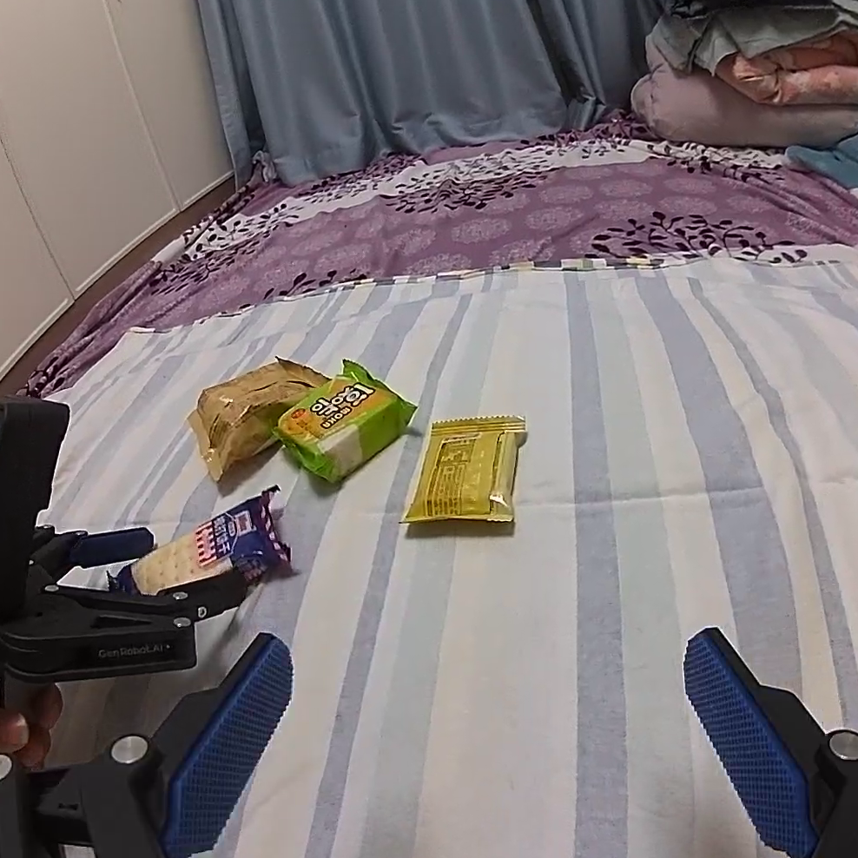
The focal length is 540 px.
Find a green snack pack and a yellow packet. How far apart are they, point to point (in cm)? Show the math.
Green snack pack: at (347, 419), depth ≈ 29.6 cm
Yellow packet: at (472, 454), depth ≈ 27.1 cm
Offset across the image ≈ 7.5 cm
Depth offset = 29.6 - 27.1 = 2.5 cm
Total distance = √(offset across the image² + depth offset²) = √(7.5² + 2.5²) = 7.9 cm
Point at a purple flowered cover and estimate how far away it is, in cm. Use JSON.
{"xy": [608, 192], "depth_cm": 82.0}
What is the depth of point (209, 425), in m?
0.31
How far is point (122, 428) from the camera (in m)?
0.42
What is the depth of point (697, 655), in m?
0.11
